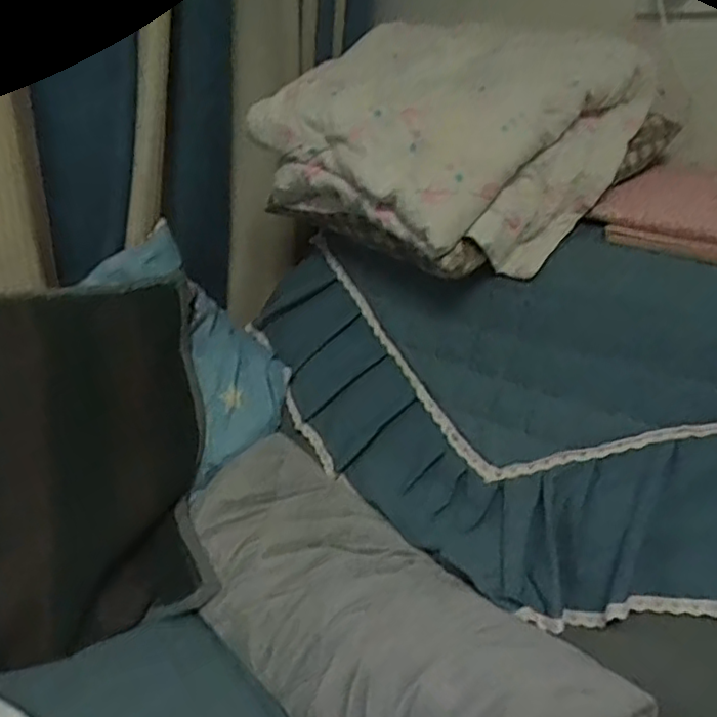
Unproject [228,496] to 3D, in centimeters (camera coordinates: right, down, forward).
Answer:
(-16.1, 17.1, 82.4)

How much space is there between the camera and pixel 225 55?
3.096 feet

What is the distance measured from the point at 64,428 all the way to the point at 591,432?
1.838ft

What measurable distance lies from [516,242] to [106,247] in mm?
537

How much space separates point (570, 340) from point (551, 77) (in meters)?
0.29

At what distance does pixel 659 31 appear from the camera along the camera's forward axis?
0.68 m

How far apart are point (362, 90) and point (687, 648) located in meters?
0.65

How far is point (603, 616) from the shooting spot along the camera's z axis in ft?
1.99

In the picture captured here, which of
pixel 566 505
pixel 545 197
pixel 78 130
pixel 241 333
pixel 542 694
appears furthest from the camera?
pixel 241 333

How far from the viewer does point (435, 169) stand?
2.264ft

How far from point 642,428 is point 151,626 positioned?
56.0 centimetres

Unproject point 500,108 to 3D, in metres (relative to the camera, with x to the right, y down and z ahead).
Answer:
(0.153, -0.270, 0.716)

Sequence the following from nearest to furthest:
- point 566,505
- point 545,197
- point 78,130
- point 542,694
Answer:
point 542,694
point 566,505
point 545,197
point 78,130

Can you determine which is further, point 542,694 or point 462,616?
point 462,616

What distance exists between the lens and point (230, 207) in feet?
3.44

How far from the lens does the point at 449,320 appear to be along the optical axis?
766mm

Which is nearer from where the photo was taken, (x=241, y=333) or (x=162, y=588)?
(x=162, y=588)

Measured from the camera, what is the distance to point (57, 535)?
2.347 ft

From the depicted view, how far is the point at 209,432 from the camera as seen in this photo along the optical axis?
0.86 meters

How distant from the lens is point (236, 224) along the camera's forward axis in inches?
41.92

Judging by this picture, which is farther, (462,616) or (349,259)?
(349,259)

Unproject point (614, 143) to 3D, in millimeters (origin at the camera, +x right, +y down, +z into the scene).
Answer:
(286, -240, 743)
